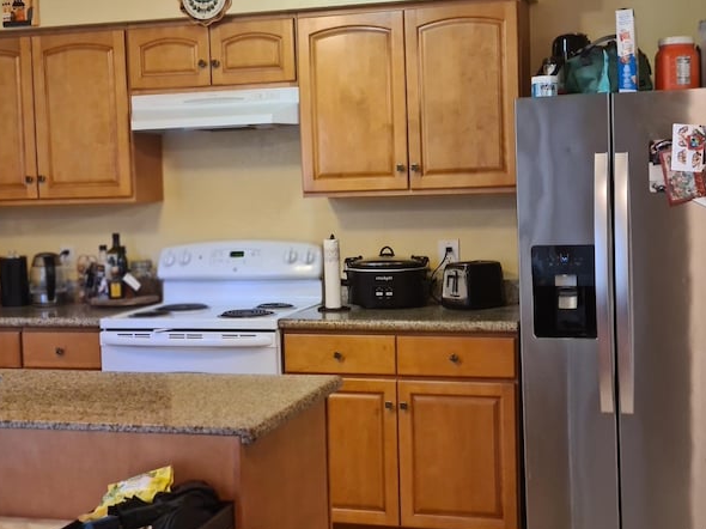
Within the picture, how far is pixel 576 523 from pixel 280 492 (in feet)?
5.41

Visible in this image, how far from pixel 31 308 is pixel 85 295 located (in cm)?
26

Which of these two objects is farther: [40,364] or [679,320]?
[40,364]

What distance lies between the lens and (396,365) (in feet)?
11.6

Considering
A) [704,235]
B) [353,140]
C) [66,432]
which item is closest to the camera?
[66,432]

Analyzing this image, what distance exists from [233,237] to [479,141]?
128 cm

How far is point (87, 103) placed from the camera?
162 inches

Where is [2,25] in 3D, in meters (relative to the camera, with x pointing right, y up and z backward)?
(-1.52, 1.04, -4.15)

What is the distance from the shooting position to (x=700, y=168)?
3008 mm

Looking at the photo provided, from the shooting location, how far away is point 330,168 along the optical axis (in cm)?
386

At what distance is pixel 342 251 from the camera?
422cm

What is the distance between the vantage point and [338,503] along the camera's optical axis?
12.0ft

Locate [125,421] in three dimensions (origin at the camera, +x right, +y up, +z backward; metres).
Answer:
(-0.43, -0.30, -1.80)

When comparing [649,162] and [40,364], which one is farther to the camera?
[40,364]

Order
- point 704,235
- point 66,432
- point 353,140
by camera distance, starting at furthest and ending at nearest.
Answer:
1. point 353,140
2. point 704,235
3. point 66,432

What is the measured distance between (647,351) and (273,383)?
149 centimetres

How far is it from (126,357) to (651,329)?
6.55 feet

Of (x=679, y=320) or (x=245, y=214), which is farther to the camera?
(x=245, y=214)

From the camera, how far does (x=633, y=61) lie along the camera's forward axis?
10.4ft

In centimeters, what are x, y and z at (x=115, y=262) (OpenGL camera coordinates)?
(-108, 1, -433)

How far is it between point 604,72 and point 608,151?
366 mm

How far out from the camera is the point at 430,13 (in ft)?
12.1

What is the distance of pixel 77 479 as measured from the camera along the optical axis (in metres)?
1.88
